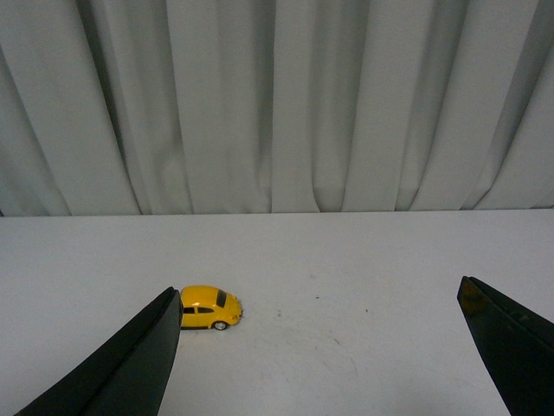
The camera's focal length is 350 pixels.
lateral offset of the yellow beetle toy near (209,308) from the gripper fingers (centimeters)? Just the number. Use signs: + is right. -8.0
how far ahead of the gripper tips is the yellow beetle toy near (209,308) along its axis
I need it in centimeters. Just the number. 18.9
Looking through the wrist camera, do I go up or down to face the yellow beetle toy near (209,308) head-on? down
